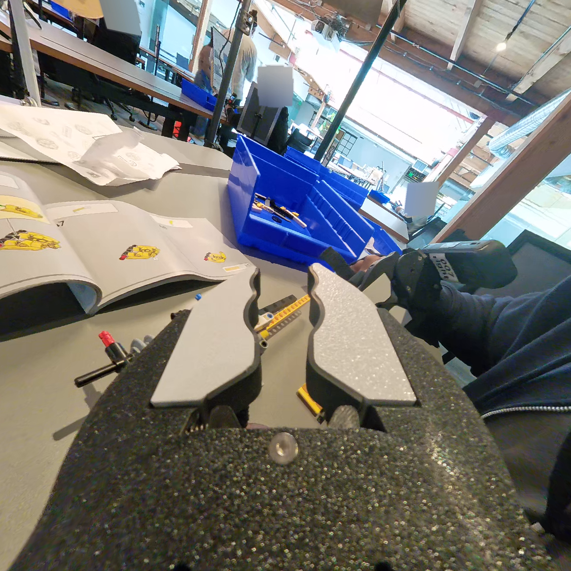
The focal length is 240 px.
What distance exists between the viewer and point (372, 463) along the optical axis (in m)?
0.05

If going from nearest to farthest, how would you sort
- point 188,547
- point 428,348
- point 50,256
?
point 188,547, point 50,256, point 428,348

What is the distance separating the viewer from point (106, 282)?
182 millimetres

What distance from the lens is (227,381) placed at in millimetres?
67

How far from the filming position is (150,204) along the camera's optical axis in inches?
12.65

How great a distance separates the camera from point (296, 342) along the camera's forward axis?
9.96 inches

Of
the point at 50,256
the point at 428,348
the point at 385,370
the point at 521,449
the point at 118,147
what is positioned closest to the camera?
the point at 385,370

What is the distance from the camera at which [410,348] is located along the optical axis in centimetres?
7.7

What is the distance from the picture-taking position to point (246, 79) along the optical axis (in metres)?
2.29

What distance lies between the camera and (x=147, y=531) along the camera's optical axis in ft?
0.13

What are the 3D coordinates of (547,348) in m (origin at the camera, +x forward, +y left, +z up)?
(0.259, -0.282, -0.068)

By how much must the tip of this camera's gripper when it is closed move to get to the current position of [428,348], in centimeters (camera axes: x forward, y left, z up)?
(25.4, -23.8, -11.5)

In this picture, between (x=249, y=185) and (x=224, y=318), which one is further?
(x=249, y=185)

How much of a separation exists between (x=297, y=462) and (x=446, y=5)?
5.90 m

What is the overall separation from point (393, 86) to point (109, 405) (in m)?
6.67

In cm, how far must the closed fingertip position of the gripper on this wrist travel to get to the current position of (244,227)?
20.0

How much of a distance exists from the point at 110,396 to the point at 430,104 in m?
6.64

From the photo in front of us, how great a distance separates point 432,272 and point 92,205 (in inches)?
14.85

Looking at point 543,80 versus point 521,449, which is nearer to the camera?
point 521,449

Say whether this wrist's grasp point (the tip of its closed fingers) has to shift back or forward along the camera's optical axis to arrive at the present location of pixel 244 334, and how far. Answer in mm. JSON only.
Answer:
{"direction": "back", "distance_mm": 62}

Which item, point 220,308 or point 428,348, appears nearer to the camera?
point 220,308

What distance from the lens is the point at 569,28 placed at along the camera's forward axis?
8.907ft

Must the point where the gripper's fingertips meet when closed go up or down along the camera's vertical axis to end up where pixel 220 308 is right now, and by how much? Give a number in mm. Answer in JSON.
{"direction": "down", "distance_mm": 19}

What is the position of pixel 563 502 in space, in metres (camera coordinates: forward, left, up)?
(0.173, -0.200, -0.156)

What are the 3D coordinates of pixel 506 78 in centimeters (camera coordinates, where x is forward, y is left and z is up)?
(399.6, -369.4, 344.6)

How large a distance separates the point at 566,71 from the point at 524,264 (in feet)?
16.27

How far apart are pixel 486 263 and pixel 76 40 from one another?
253.7cm
